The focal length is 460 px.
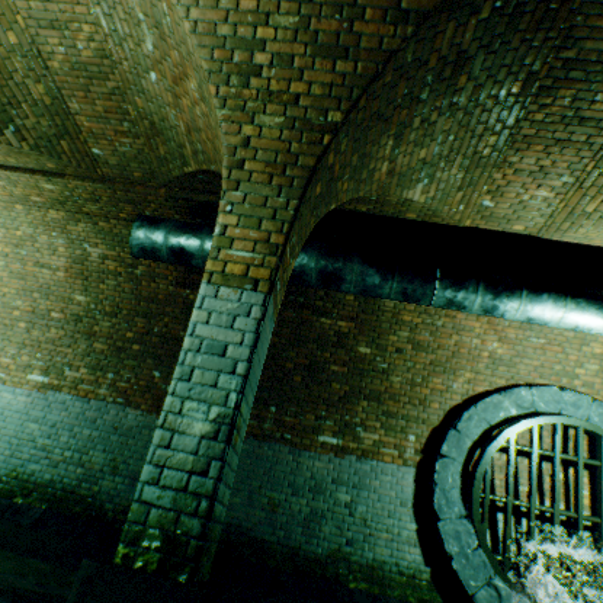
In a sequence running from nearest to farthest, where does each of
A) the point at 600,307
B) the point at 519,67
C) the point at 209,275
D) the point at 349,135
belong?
1. the point at 209,275
2. the point at 349,135
3. the point at 519,67
4. the point at 600,307

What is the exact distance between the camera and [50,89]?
507cm

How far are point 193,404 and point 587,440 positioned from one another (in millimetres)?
6963

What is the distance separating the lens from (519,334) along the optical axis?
733 cm

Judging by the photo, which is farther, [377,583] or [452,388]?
[452,388]

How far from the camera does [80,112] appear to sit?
17.6 ft

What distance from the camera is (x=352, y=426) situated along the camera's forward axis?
754 cm

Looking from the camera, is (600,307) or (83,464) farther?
(83,464)

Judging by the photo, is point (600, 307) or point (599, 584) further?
point (599, 584)

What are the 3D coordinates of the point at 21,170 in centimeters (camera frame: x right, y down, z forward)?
(-415, -194, 652)

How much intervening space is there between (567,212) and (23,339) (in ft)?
28.2

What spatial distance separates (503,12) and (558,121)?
4.61ft

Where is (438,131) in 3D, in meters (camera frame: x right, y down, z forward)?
(1.29, -1.63, 4.37)

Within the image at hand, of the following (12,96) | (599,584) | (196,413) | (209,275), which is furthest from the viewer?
(599,584)

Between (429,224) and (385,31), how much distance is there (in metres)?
3.17

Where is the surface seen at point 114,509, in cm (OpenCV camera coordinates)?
(-278, 303, 703)

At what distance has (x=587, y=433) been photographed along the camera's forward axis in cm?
742

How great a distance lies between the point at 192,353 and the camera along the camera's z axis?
9.20ft

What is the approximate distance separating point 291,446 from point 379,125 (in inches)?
206

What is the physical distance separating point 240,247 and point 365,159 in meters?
1.63

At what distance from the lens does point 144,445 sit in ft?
24.4

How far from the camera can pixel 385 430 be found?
7.51m

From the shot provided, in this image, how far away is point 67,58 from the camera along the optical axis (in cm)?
467
